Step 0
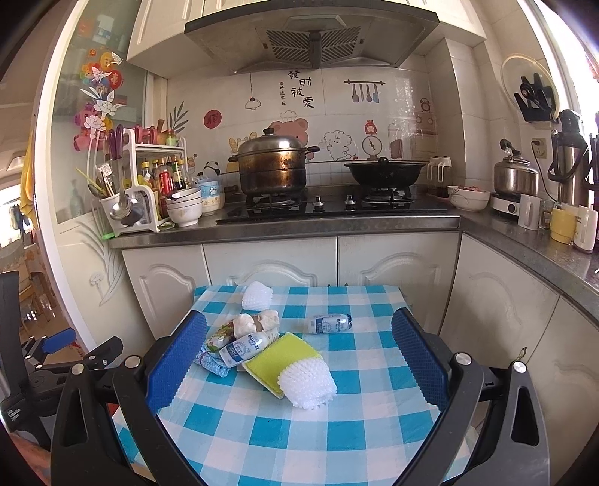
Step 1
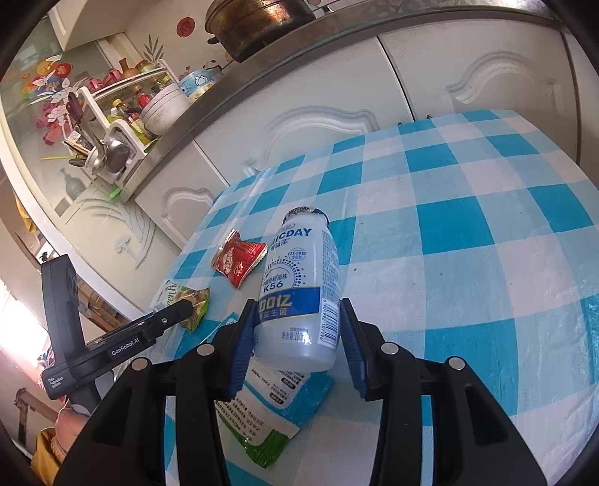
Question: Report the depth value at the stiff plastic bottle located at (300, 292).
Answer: around 0.100 m

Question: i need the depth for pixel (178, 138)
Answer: around 0.406 m

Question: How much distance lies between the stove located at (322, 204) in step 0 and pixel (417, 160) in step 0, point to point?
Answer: around 0.701 m

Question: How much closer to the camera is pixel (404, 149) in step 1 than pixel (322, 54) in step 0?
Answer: 0.509 m

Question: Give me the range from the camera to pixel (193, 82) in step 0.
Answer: around 0.930 m

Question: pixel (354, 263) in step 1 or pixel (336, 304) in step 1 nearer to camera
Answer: pixel (336, 304) in step 1

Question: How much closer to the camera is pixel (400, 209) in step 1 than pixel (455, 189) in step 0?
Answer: 0.457 m

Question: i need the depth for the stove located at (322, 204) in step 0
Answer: around 0.710 m

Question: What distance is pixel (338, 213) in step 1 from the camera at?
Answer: around 0.228 m

